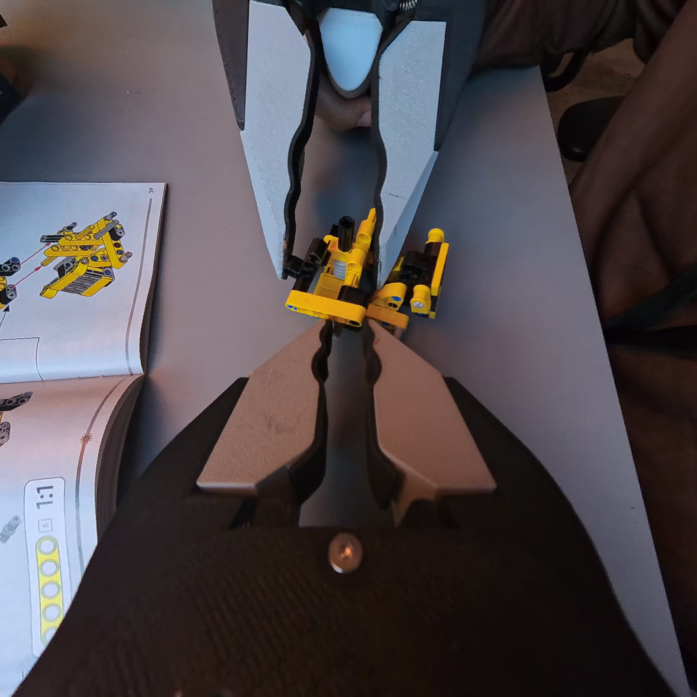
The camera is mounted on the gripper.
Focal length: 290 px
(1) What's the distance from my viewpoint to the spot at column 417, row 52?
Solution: roughly 112 mm
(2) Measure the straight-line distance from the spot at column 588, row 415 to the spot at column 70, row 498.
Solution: roughly 243 mm
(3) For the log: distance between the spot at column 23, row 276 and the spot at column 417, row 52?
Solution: roughly 213 mm
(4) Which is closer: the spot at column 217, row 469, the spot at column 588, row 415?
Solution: the spot at column 217, row 469
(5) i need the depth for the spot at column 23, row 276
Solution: roughly 152 mm
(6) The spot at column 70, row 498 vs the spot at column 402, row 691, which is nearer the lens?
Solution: the spot at column 402, row 691
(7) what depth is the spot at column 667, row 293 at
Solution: roughly 164 mm
